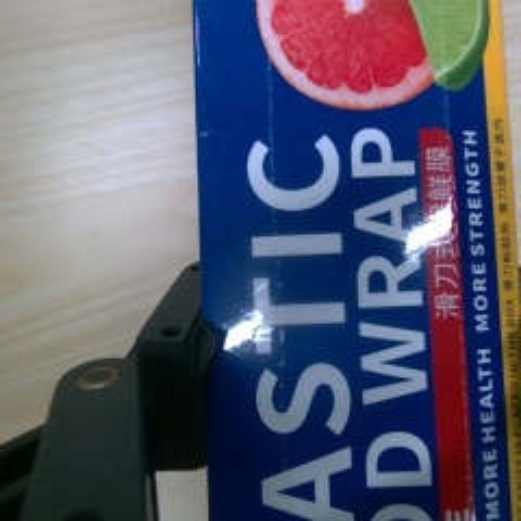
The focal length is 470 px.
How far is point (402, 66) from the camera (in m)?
0.08
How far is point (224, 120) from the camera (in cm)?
8.2
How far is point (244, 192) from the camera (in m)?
0.08
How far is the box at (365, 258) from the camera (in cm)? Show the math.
Real size ≈ 5.4 cm
Opposite edges: (203, 264), (516, 254)
Size in the image = sqrt((516 - 203)^2 + (264 - 254)^2) = 313 px
Distance from the camera = focal length * real size / size in the image = 470 * 5.4 / 313 = 8.1 cm
